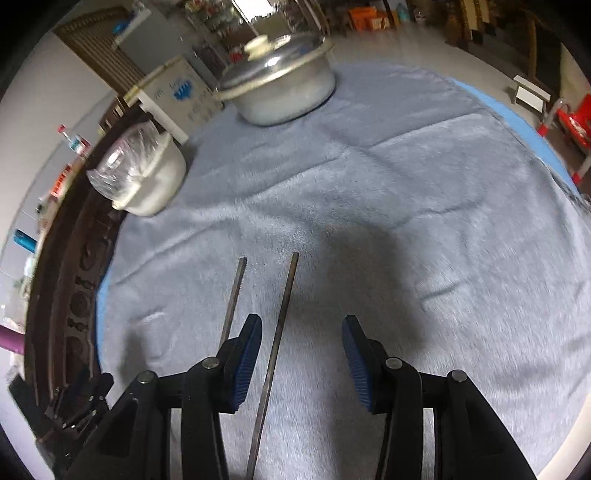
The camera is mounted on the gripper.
The difference in camera distance, the plastic-wrapped lid near (126,156) minus the spot at pixel (262,435), is 0.107 metres.
The difference in camera distance, the spot at pixel (243,126) minus the lidded metal pot near (281,85), is 0.126 metres.
The difference in camera distance, the spot at pixel (121,244) minus the spot at pixel (177,432), is 0.227 metres.
Weighing the spot at pixel (373,303) against the spot at pixel (157,387) for camera distance, the nearer is the spot at pixel (157,387).
Judging by eye, the spot at pixel (439,302) is 0.147 metres from the camera.
